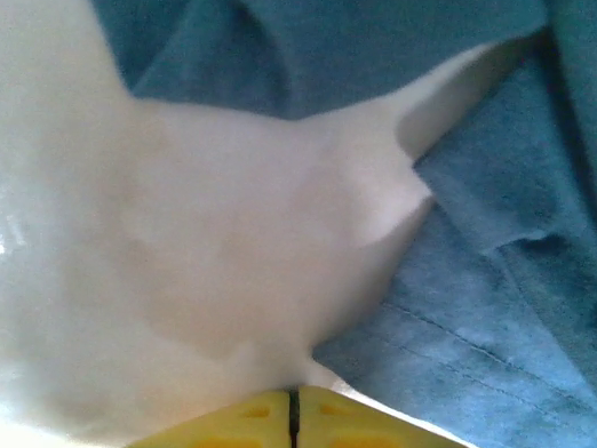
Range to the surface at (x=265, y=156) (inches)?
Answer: 2.7 in
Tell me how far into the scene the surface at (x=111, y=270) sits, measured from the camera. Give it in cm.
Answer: 7.0 cm
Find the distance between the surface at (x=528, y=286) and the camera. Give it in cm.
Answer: 8.2 cm
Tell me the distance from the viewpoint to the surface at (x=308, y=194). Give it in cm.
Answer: 7.3 cm
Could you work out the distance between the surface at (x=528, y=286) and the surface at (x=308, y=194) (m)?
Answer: 0.044 m
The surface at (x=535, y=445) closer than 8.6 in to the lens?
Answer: yep
